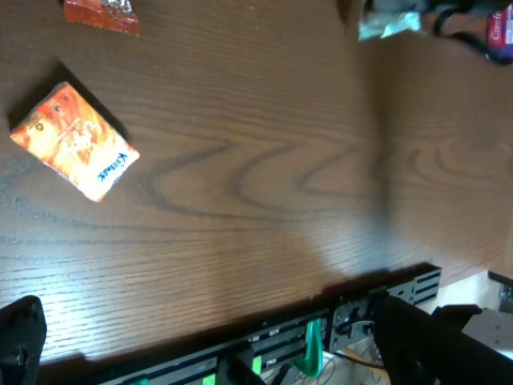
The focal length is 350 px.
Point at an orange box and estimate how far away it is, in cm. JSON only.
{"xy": [64, 133], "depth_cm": 23.3}
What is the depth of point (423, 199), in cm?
57.2
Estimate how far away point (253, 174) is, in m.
0.369
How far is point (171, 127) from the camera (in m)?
0.309
